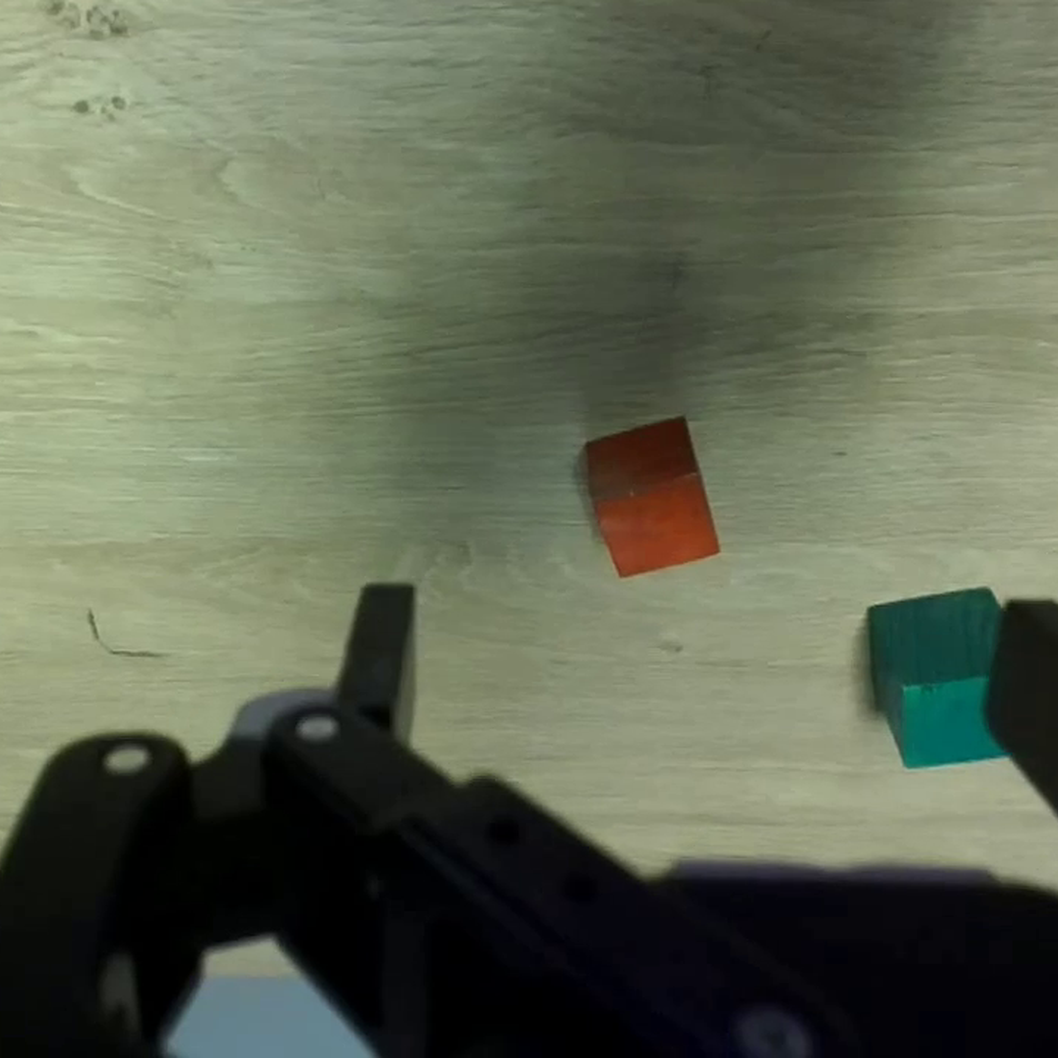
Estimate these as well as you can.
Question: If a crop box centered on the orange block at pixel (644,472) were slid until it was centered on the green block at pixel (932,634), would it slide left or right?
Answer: right

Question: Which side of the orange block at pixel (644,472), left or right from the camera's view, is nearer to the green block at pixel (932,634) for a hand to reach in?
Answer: right

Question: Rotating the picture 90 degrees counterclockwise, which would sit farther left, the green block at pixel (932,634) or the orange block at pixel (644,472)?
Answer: the orange block

